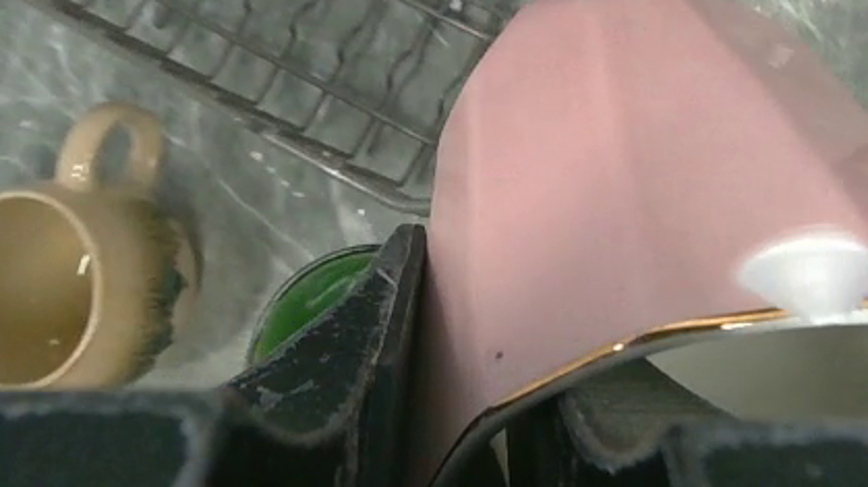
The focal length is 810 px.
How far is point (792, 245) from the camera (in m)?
0.086
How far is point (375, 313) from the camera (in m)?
0.096
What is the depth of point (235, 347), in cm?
41.0
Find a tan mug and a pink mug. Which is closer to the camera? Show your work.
Tan mug: at (67, 276), depth ≈ 40.5 cm
Pink mug: at (666, 189), depth ≈ 9.7 cm
Compare the depths: 9.7 < 40.5
Closer: pink mug
